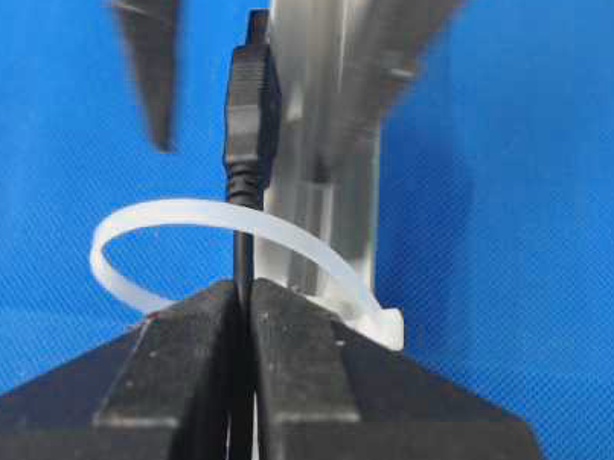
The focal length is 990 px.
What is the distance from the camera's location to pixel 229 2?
29.1 cm

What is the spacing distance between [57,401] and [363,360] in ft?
0.106

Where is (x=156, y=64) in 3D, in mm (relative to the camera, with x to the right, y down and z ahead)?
(-23, -25, 152)

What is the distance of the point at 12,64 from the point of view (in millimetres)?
276

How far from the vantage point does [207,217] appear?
17.1 cm

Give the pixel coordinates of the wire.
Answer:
(239,259)

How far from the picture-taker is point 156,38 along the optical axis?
0.486ft

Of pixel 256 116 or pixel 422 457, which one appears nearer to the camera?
pixel 422 457

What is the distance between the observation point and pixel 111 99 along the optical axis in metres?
0.272

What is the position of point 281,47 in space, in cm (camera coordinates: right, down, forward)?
(-0.6, -4.5, 24.8)

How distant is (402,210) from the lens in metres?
0.259

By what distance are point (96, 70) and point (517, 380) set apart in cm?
14.1

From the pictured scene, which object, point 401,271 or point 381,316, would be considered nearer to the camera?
point 381,316

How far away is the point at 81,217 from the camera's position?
25.3 cm

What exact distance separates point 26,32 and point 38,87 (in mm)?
21

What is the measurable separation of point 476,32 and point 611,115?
45mm

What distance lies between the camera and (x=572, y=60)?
288mm

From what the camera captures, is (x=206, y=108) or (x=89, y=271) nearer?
(x=89, y=271)
